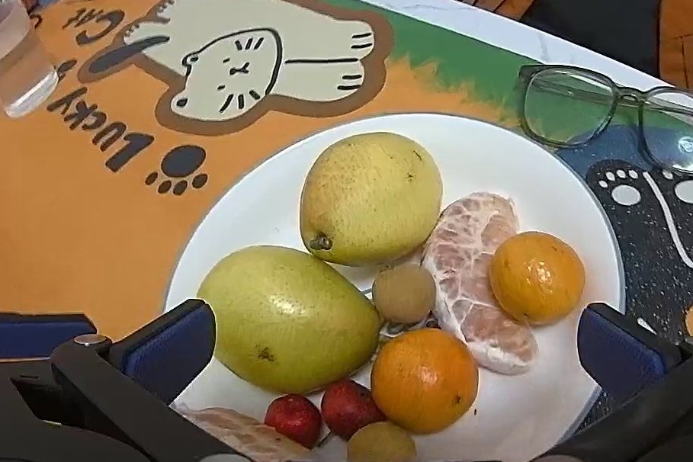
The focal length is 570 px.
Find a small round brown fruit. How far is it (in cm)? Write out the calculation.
Position in the image: (404, 293)
Edges: (372, 294), (435, 294)
Size in pixels = 435 - 372 = 63 px
Actual size: about 2.6 cm
Distance from the camera = focal length * actual size / size in pixels = 570 * 2.6 / 63 = 23.5 cm
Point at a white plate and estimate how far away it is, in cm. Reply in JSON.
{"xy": [518, 417], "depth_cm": 20.6}
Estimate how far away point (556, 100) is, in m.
0.341
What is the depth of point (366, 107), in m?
0.380
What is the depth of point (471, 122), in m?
0.288
